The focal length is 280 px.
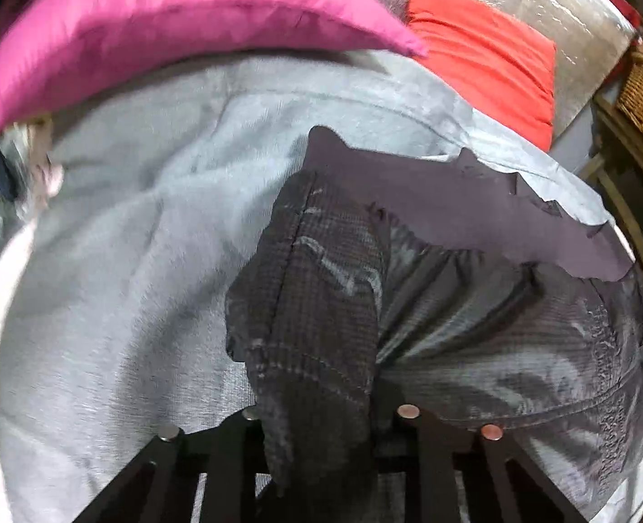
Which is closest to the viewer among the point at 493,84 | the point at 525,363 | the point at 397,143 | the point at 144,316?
the point at 525,363

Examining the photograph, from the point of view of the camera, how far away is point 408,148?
23.4 cm

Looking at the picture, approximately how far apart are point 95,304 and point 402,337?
18.4 centimetres

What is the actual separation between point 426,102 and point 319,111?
0.437ft

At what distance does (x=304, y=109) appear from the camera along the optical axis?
0.204 meters

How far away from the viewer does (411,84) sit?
0.818 feet

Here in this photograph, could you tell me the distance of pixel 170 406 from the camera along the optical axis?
11.6 centimetres

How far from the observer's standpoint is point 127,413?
0.354 feet

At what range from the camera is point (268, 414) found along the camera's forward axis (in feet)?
0.225

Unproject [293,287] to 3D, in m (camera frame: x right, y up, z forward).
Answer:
(-0.010, -0.009, 0.096)

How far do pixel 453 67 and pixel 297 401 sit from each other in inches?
20.70

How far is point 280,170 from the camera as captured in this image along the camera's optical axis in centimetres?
20.3

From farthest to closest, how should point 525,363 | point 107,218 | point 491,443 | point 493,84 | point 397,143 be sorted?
point 493,84, point 397,143, point 107,218, point 525,363, point 491,443

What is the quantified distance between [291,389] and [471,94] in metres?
0.511

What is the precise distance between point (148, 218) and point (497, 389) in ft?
0.779

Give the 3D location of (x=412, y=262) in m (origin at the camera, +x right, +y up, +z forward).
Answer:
(0.049, 0.000, 0.144)

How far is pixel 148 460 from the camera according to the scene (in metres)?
0.051

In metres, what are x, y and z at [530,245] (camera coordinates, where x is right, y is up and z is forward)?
(0.159, 0.016, 0.170)

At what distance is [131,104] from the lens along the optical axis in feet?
0.547

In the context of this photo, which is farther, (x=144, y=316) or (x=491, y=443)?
(x=144, y=316)

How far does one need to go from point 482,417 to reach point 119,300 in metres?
0.210

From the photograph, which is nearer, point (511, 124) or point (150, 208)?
point (150, 208)

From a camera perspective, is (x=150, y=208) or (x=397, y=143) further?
(x=397, y=143)
